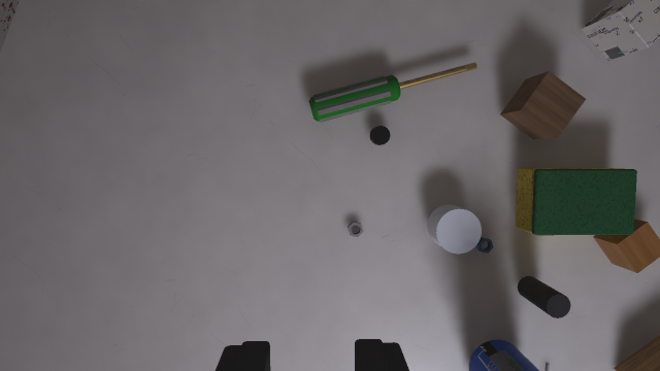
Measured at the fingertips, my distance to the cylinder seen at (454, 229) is 25.7 cm.
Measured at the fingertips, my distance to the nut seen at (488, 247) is 30.2 cm.
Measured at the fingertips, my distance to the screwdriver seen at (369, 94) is 26.7 cm.
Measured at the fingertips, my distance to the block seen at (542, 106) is 30.9 cm.
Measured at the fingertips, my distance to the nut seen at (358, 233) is 25.3 cm.
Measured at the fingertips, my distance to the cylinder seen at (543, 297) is 29.3 cm.
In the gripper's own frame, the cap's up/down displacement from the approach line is 7.0 cm up.
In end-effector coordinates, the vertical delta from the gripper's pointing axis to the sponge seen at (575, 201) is 1.4 cm up.
